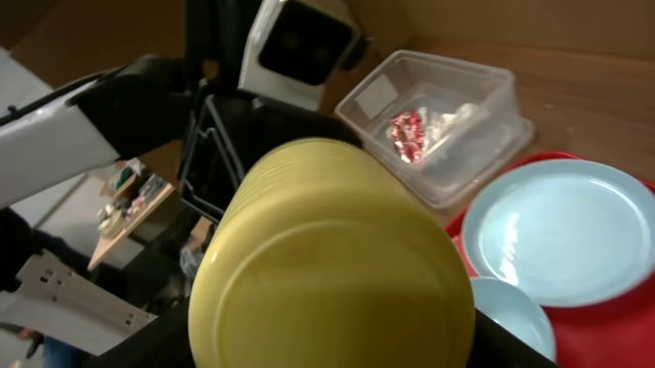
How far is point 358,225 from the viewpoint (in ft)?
0.21

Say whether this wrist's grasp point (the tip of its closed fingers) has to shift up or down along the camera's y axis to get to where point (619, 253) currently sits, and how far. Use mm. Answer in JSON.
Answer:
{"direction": "down", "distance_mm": 33}

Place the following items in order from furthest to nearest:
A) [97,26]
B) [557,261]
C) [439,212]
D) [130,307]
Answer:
[97,26], [439,212], [130,307], [557,261]

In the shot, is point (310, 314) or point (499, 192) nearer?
point (310, 314)

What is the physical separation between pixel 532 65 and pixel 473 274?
15.27 inches

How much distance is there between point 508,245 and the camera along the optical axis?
394 mm

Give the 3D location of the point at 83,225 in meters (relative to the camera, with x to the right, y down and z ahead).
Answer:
(-1.688, 0.296, 2.306)

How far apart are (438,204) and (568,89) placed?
255 mm

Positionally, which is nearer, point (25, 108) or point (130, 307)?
point (25, 108)

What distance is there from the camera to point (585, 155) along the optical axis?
40.9cm

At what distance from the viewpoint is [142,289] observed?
2.40 m

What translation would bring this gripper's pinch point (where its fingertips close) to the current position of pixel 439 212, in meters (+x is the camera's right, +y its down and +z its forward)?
(0.173, 0.008, 0.401)

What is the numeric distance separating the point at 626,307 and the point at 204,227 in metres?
2.01

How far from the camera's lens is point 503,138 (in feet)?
1.58

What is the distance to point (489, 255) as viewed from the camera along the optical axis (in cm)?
40.1

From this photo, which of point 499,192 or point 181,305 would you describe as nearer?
point 181,305

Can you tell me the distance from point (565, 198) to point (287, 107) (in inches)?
14.41

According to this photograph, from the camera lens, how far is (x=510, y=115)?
459 millimetres

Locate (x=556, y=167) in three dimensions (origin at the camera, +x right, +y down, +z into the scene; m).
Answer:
(0.284, -0.020, 0.403)

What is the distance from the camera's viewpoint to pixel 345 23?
0.552ft

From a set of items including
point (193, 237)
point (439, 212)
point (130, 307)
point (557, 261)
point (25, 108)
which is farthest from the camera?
point (193, 237)

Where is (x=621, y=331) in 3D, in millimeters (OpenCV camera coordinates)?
(262, 131, 290)

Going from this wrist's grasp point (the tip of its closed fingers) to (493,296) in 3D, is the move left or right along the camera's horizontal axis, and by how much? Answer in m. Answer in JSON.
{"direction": "right", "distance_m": 0.180}

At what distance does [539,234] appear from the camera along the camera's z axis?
37.9 cm

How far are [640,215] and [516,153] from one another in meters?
0.17

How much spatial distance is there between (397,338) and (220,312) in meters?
0.04

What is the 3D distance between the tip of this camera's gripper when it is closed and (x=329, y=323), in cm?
3.1
